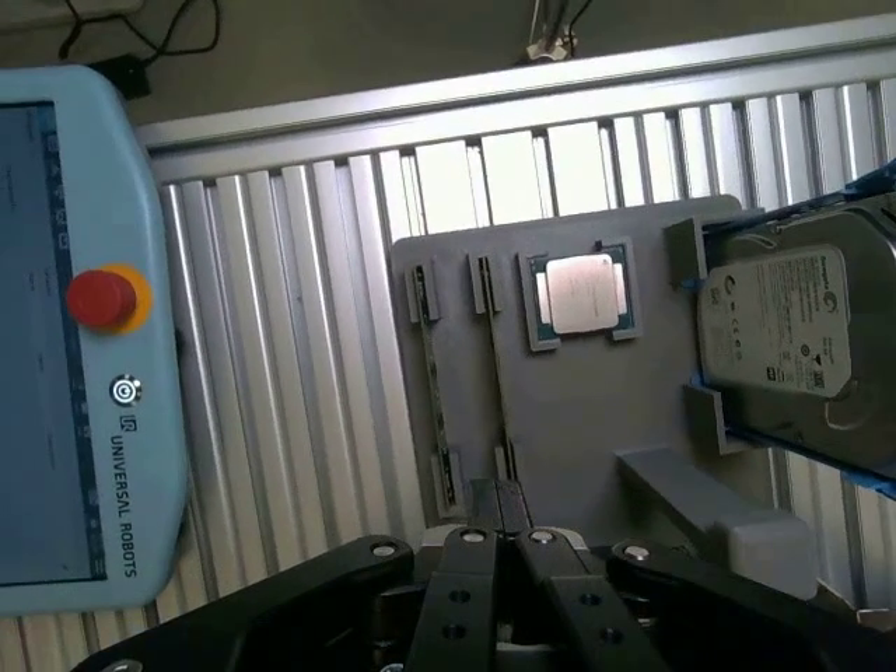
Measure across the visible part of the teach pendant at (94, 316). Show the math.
Actual size: about 29.1 cm
Edge pixels: (94, 72), (94, 609)
Size in pixels = 609 - 72 = 537 px
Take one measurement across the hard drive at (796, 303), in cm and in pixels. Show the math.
Actual size: about 10.0 cm
Edge pixels: (796, 217), (796, 447)
Size in pixels = 447 - 217 = 230 px
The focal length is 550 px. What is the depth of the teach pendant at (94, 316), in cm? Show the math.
Distance from the camera = focal length * actual size / size in pixels = 550 * 29.1 / 537 = 29.8 cm
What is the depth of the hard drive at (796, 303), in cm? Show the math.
Distance from the camera = focal length * actual size / size in pixels = 550 * 10.0 / 230 = 23.9 cm
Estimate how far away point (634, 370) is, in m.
0.325
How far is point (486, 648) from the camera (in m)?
0.072
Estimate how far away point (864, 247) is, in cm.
19.0
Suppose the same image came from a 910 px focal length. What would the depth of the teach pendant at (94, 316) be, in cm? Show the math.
Distance from the camera = focal length * actual size / size in pixels = 910 * 29.1 / 537 = 49.3 cm
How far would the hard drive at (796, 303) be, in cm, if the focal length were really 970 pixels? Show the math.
Distance from the camera = focal length * actual size / size in pixels = 970 * 10.0 / 230 = 42.2 cm
